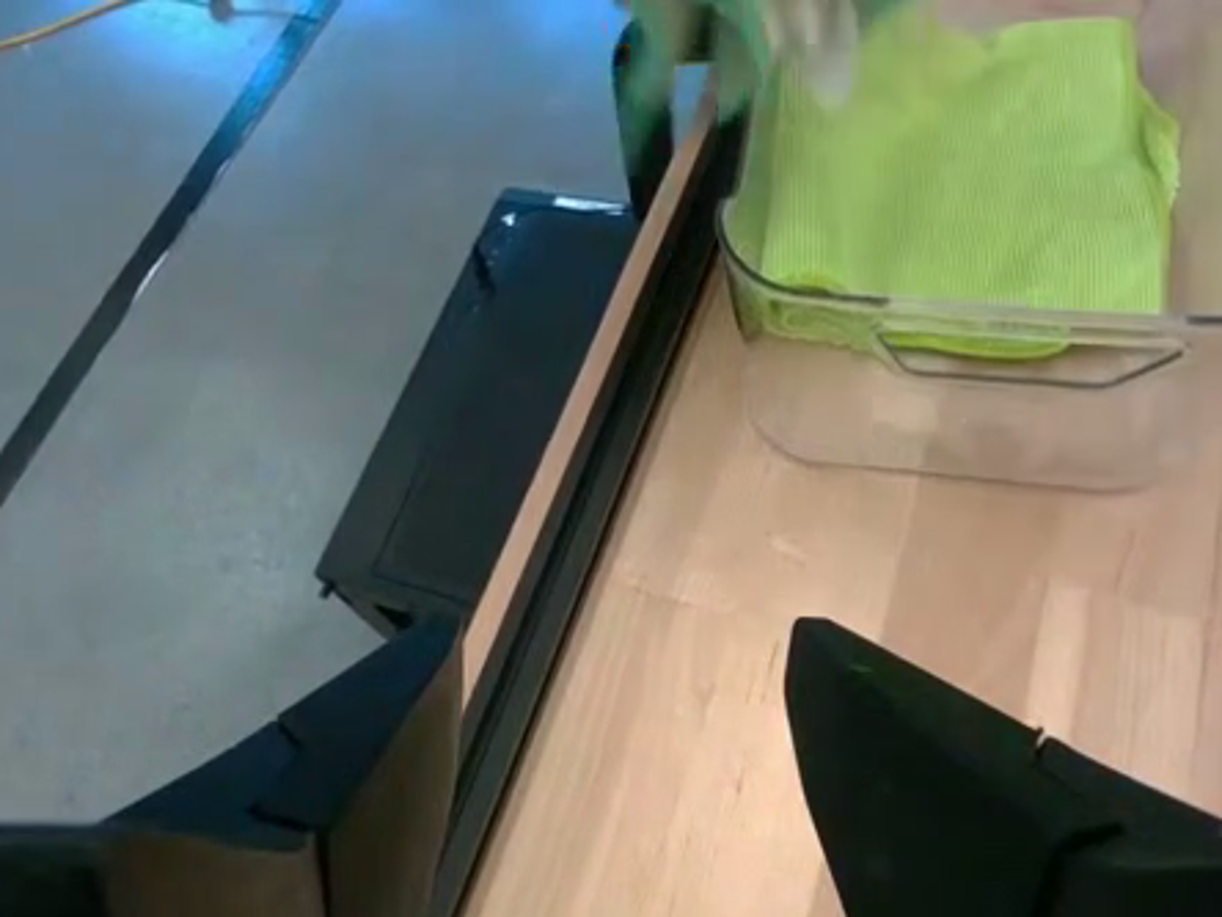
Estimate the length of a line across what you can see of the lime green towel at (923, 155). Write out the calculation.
True size ≈ 16.7 cm
Edges: (750, 147), (1176, 169)
Size in pixels = √((1176 − 750)² + (169 − 147)²) = 427 px
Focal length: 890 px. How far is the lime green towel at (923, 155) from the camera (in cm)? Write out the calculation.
Depth = focal length × true size ÷ size in pixels = 890 × 16.7 ÷ 427 = 34.8 cm
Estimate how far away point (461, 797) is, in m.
0.291
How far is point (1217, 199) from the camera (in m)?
0.345
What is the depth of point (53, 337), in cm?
169.0
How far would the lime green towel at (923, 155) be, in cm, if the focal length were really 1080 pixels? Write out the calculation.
Depth = focal length × true size ÷ size in pixels = 1080 × 16.7 ÷ 427 = 42.2 cm
